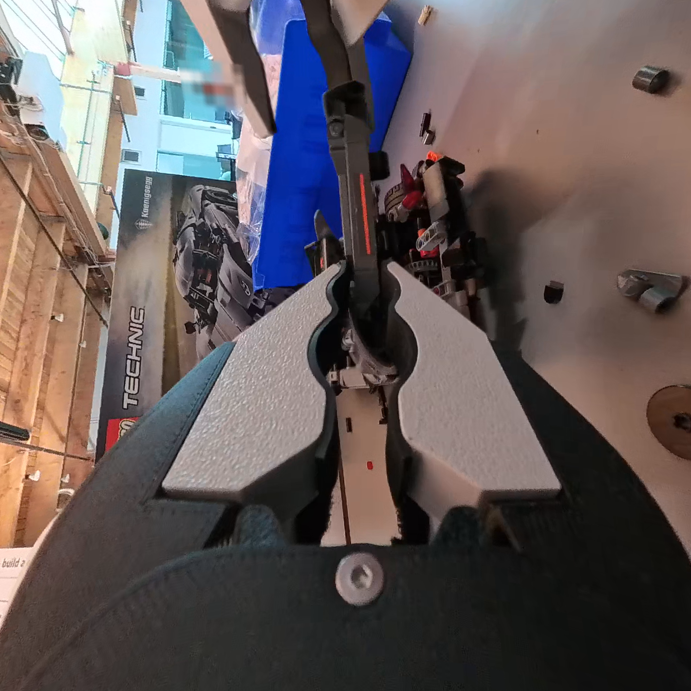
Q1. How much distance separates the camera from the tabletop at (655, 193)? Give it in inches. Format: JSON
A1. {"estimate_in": 5.2}

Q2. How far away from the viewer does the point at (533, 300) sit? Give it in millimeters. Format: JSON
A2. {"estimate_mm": 190}

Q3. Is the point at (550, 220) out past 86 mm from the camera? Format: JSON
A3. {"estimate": true}

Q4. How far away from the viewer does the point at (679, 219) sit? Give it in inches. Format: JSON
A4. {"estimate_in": 4.9}

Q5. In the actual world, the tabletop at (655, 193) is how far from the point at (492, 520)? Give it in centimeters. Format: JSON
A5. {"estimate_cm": 13.9}

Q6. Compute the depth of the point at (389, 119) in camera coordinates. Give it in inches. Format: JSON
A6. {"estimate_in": 13.0}

